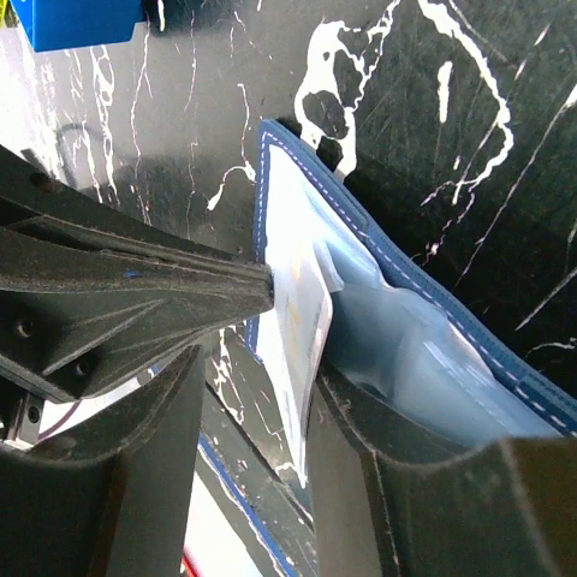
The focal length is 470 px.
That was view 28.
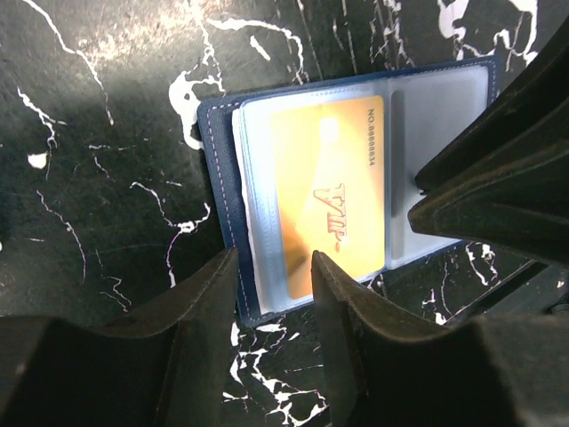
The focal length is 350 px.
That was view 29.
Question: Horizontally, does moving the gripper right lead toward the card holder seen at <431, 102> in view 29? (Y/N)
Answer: Y

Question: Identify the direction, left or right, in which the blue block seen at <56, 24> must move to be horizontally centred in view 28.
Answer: right

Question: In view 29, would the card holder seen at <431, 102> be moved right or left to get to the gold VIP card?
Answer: left

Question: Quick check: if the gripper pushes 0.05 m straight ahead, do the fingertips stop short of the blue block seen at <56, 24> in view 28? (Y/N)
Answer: Y

